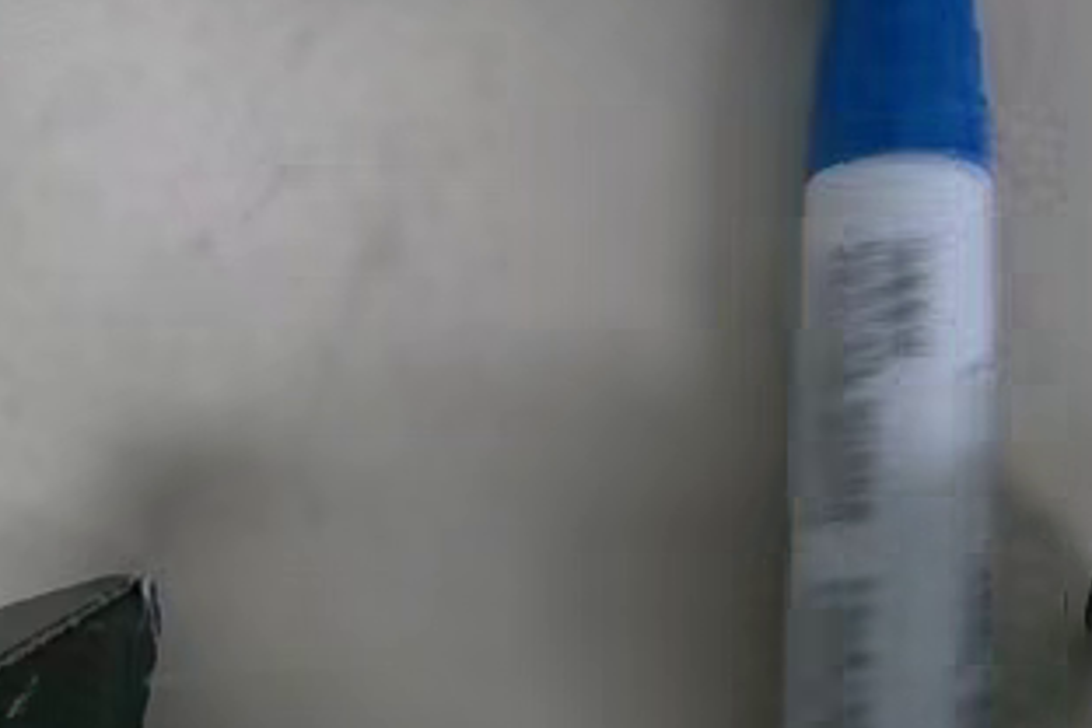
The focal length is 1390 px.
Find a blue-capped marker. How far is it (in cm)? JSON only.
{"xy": [883, 603], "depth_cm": 9.5}
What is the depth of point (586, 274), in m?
0.11
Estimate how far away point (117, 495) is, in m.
0.10
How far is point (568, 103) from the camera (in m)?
0.11
